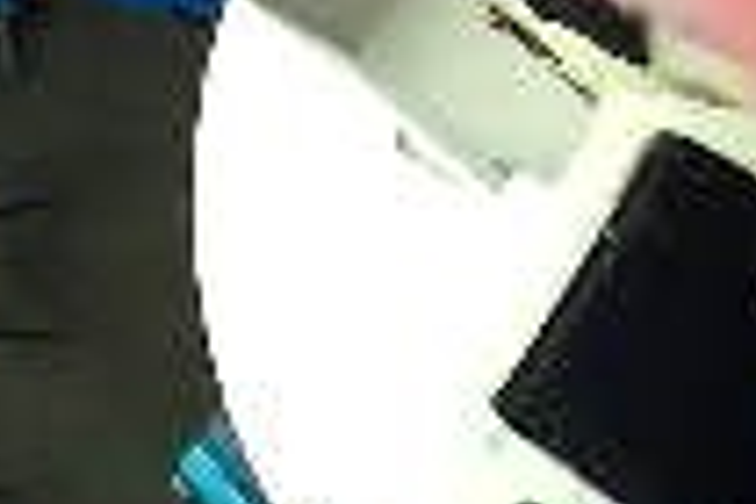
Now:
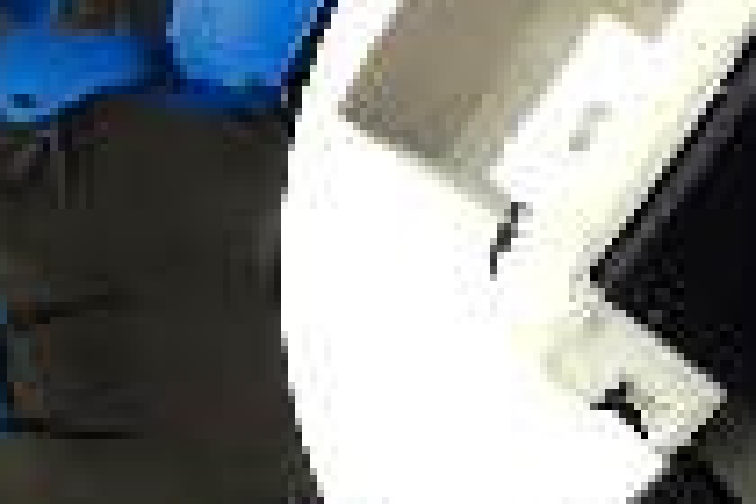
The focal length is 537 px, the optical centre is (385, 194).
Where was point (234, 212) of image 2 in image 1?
[177, 104]
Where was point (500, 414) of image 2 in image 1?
[387, 305]
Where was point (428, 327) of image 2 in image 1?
[326, 218]
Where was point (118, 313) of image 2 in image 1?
[57, 214]
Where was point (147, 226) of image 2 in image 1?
[90, 128]
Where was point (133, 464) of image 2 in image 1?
[66, 365]
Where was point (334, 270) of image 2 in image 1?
[244, 158]
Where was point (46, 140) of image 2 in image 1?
out of view
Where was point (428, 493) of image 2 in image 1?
[315, 379]
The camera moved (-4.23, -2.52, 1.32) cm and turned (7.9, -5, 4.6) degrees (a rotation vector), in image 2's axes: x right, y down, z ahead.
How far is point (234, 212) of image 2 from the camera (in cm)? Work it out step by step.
In image 1: (177, 104)
Lens distortion: too large to triangulate
Depth by eye: about 175.5 cm
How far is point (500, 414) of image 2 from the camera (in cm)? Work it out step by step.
In image 1: (387, 305)
Lens distortion: too large to triangulate
Depth by eye: about 39.8 cm
